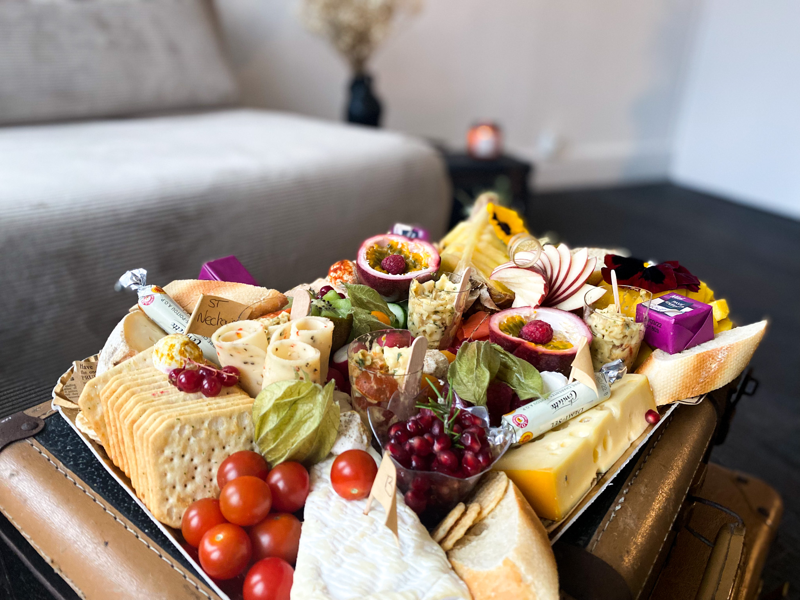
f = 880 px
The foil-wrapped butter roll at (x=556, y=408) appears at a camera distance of 0.502 meters.
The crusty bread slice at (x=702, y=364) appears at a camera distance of 0.556 meters.
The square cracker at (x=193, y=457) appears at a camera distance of 0.465 meters.
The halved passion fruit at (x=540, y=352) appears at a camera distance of 0.537 meters.
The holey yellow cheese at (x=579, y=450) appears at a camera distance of 0.480 meters.
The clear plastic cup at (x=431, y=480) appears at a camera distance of 0.454 meters.
